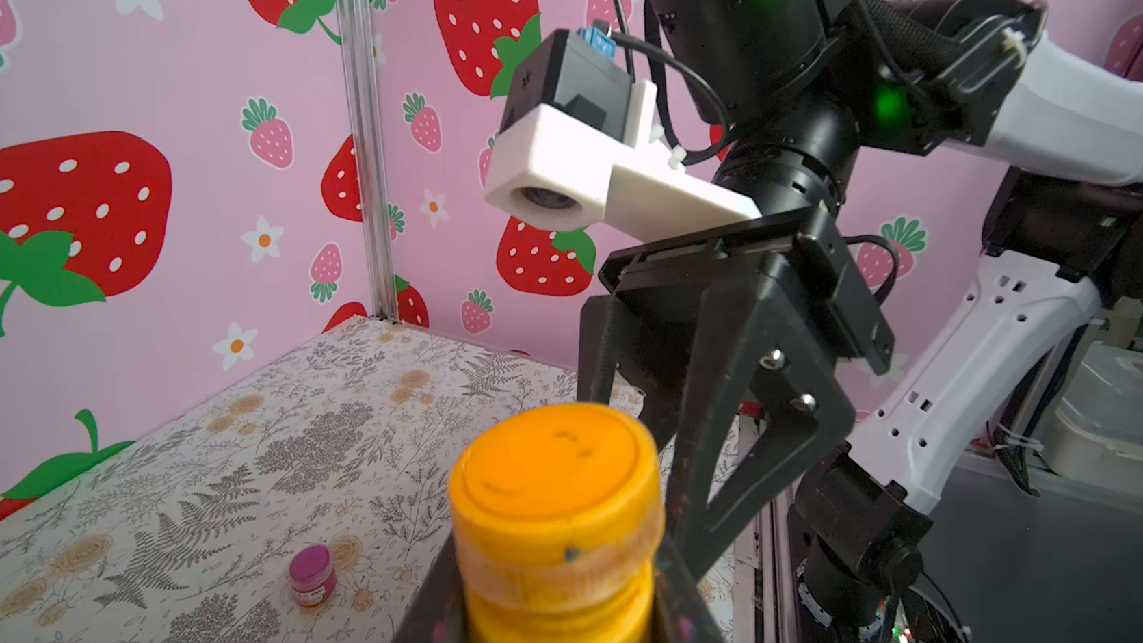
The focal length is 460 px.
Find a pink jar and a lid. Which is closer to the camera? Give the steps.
Pink jar: pixel (313, 576), depth ≈ 38.9 cm
Lid: pixel (555, 491), depth ≈ 6.6 cm
Comparison: 6.6 < 38.9
Closer to the camera: lid
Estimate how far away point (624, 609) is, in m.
0.065
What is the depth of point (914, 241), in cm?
56.0
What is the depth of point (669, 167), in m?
0.155
